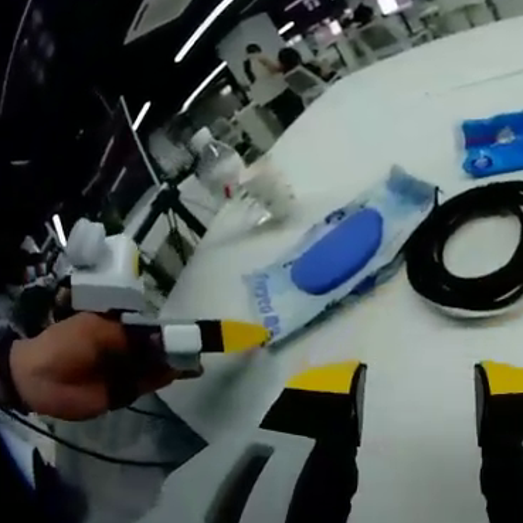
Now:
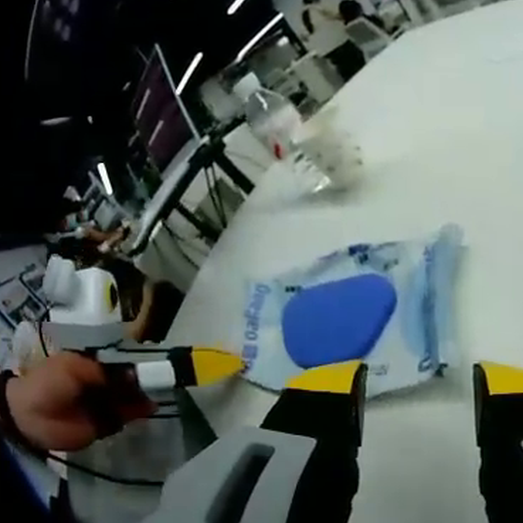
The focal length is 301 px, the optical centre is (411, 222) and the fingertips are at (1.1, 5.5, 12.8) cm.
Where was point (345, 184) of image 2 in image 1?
[281, 216]
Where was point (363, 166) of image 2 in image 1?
[295, 200]
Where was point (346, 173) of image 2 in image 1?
[281, 207]
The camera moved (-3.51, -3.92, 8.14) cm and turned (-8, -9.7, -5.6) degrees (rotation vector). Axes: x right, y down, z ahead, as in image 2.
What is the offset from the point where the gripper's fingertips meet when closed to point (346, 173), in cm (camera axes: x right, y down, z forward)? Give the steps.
Same point in image 1: (281, 207)
Lens distortion: too large to triangulate
Depth by eye ≈ 32.6 cm
Right of the camera ≈ -7.2 cm
Down from the camera ≈ -5.4 cm
From the fingertips = (right, down, depth) − fingertips = (-7.2, -5.4, 32.6) − (1.1, 5.5, 12.8) = (-8.3, -10.9, 19.8) cm
Would the fingertips close on that exact spot? no
